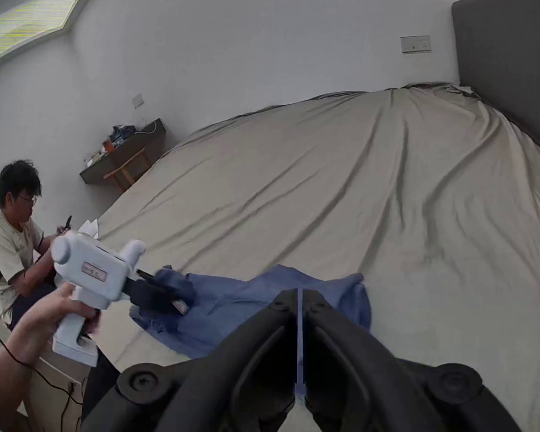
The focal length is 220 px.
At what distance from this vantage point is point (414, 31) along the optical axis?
718 millimetres

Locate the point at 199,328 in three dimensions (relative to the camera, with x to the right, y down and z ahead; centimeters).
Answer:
(-11.4, 17.7, 31.2)

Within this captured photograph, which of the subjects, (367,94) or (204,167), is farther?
(367,94)

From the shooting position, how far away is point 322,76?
3.633 feet

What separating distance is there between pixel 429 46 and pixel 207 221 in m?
1.39

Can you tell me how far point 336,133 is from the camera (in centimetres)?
72.5

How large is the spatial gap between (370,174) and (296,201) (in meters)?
0.19

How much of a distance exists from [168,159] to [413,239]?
4.574 ft

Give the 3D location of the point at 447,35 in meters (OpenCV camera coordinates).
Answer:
(0.926, -0.977, 0.639)

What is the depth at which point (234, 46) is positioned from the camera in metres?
1.12

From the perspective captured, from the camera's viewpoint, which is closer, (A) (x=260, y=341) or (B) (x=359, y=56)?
(A) (x=260, y=341)

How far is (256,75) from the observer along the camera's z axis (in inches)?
48.33

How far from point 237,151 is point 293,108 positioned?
505 millimetres

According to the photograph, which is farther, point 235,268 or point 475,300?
point 235,268

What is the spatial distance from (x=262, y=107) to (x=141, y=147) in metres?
1.02

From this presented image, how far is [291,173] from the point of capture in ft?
2.04

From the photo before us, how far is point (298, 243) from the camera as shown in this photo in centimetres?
42.2

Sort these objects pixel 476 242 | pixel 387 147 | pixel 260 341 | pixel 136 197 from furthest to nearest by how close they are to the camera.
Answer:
pixel 136 197 → pixel 387 147 → pixel 476 242 → pixel 260 341

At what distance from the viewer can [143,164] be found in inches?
66.20

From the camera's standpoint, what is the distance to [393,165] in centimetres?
48.1

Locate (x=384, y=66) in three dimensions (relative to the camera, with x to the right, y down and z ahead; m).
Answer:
(0.620, -0.841, 0.934)

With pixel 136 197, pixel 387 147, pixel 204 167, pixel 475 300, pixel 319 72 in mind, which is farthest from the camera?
pixel 319 72

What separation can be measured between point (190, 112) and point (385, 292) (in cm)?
178.3
